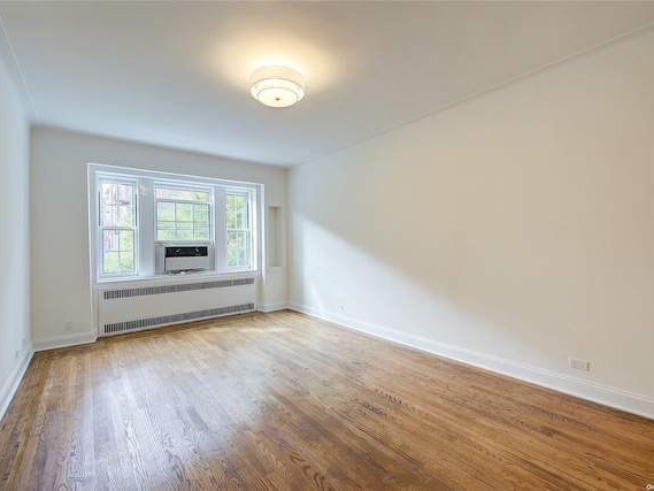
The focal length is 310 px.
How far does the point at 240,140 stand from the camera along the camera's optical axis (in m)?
4.38

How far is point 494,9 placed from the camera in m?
2.03

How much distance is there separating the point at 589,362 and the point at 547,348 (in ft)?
0.92

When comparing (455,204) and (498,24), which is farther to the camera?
(455,204)

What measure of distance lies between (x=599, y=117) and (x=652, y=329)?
1622mm

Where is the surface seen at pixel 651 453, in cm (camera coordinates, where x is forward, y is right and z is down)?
(193, 194, 125)

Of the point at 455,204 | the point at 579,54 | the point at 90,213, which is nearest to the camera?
the point at 579,54

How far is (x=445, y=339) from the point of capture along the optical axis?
3.52 meters

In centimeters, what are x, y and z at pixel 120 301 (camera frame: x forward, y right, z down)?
(442, -297, 81)

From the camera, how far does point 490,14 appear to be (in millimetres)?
2066

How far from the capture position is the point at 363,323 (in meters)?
4.49

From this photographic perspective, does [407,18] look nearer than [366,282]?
Yes

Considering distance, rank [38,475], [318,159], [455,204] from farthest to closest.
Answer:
[318,159] → [455,204] → [38,475]

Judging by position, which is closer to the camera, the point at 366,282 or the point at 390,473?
the point at 390,473

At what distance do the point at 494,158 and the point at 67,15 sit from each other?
11.7 ft

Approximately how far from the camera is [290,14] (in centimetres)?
201

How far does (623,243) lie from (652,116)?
0.91m

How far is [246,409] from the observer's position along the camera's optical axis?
243 cm

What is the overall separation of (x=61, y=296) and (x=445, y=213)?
4787 millimetres

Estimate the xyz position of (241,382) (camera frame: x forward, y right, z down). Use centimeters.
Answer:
(290, -80, 128)

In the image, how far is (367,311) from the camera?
4449mm

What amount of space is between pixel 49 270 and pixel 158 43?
3.24 m

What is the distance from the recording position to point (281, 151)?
4925 millimetres
